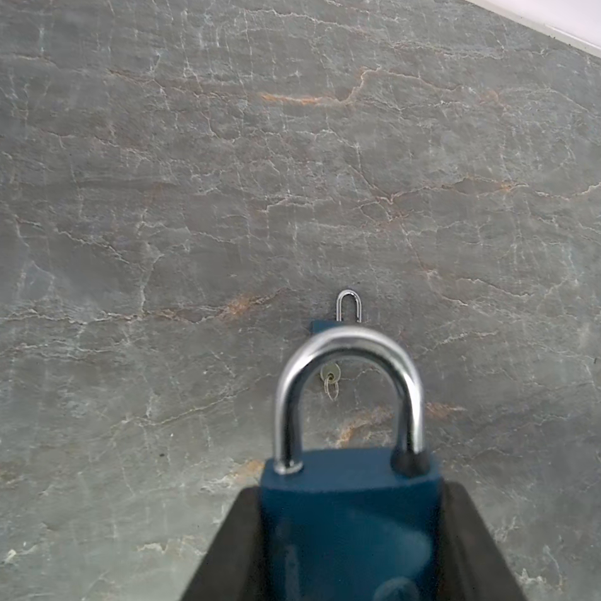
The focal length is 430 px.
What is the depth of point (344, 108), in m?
0.38
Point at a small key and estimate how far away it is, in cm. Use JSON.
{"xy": [332, 389], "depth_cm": 30.2}
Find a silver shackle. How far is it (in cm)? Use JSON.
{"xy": [361, 342], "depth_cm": 9.1}
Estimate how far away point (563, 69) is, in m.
0.48
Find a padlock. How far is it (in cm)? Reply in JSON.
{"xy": [353, 502], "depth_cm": 7.9}
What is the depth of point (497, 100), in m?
0.44
